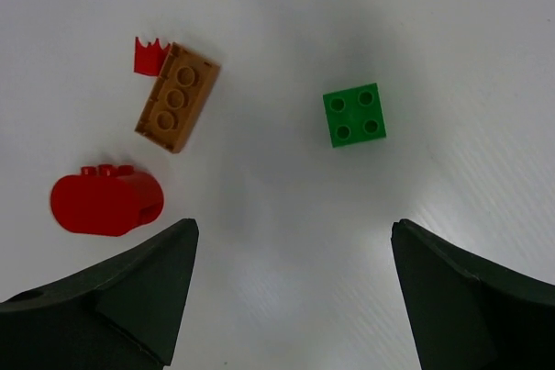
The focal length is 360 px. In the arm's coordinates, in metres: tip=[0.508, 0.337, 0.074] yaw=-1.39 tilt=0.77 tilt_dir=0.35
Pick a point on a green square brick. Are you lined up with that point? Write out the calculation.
Green square brick: at (354, 115)
Spot straight below the gripper: (315, 195)
Error right in the image ≈ 0.024 m
Error up in the image ≈ 0.049 m
Image right, in the arm's axes = (cos(yaw), sin(yaw)) = (cos(-1.39), sin(-1.39)) = (0.180, -0.984)
Image up, in the arm's axes = (-sin(yaw), cos(yaw)) = (0.984, 0.180)
Move = error right × image right + error up × image up = 0.024 × (0.180, -0.984) + 0.049 × (0.984, 0.180) = (0.053, -0.015) m
Target = tip + move = (0.508, 0.337) + (0.053, -0.015) = (0.561, 0.322) m
Length of the move = √(0.053² + (-0.015)²) = 0.055 m
Lined up (within 0.02 m)? 0.055 ≥ 0.02, so no
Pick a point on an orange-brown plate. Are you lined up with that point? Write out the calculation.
Orange-brown plate: at (177, 96)
Spot straight below the gripper: (315, 195)
Error right in the image ≈ -0.091 m
Error up in the image ≈ 0.063 m
Image right, in the arm's axes = (cos(yaw), sin(yaw)) = (cos(-1.39), sin(-1.39)) = (0.180, -0.984)
Image up, in the arm's axes = (-sin(yaw), cos(yaw)) = (0.984, 0.180)
Move = error right × image right + error up × image up = -0.091 × (0.180, -0.984) + 0.063 × (0.984, 0.180) = (0.046, 0.101) m
Target = tip + move = (0.508, 0.337) + (0.046, 0.101) = (0.554, 0.438) m
Length of the move = √(0.046² + 0.101²) = 0.111 m
Lined up (within 0.02 m)? 0.111 ≥ 0.02, so no
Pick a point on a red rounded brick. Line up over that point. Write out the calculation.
Red rounded brick: at (105, 202)
Spot straight below the gripper: (315, 195)
Error right in the image ≈ -0.129 m
Error up in the image ≈ -0.003 m
Image right, in the arm's axes = (cos(yaw), sin(yaw)) = (cos(-1.39), sin(-1.39)) = (0.180, -0.984)
Image up, in the arm's axes = (-sin(yaw), cos(yaw)) = (0.984, 0.180)
Move = error right × image right + error up × image up = -0.129 × (0.180, -0.984) + (-0.003) × (0.984, 0.180) = (-0.026, 0.126) m
Target = tip + move = (0.508, 0.337) + (-0.026, 0.126) = (0.482, 0.463) m
Length of the move = √((-0.026)² + 0.126²) = 0.129 m
Lined up to begin with (within 0.02 m)? 0.129 ≥ 0.02, so no
